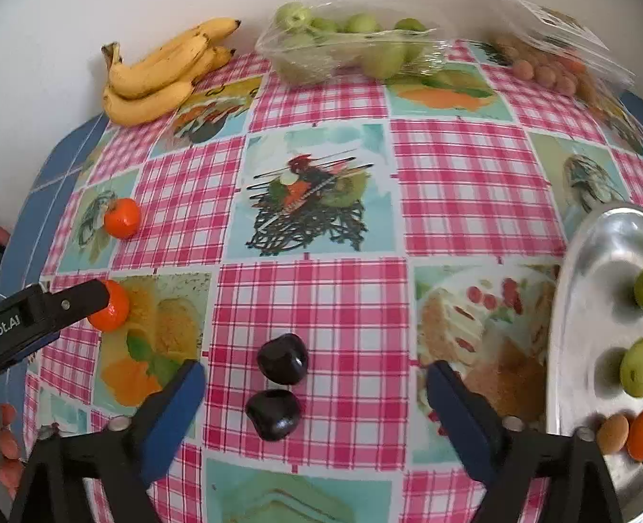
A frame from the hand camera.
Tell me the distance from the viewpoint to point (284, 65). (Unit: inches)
8.6 in
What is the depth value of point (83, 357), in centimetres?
18.3 cm
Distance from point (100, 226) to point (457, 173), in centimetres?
33.0 cm
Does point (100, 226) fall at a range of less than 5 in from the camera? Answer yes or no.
No
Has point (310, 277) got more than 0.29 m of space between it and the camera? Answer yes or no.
No
